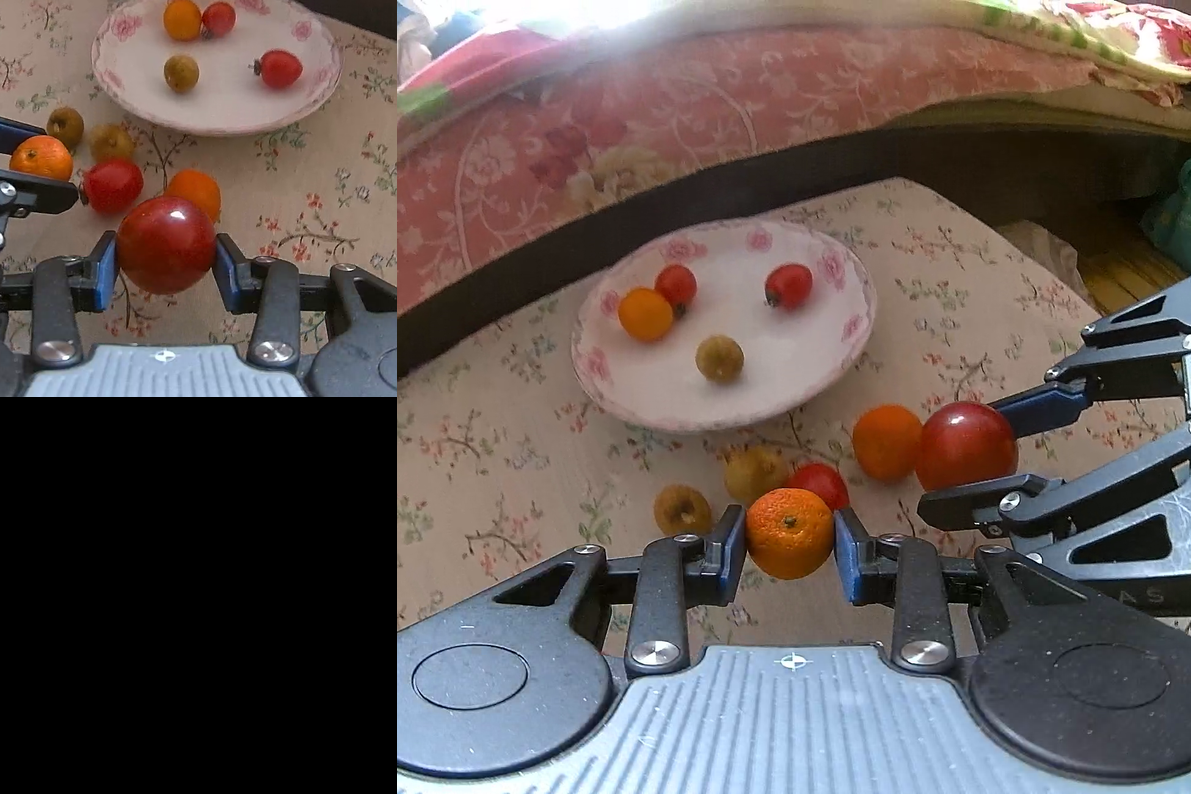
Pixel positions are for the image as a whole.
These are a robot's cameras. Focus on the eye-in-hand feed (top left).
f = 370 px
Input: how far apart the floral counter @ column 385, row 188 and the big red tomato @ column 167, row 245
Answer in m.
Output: 0.168
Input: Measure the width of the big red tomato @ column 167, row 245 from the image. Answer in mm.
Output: 36
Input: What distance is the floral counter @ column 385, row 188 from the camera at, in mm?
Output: 210
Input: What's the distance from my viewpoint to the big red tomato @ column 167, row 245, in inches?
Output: 4.8
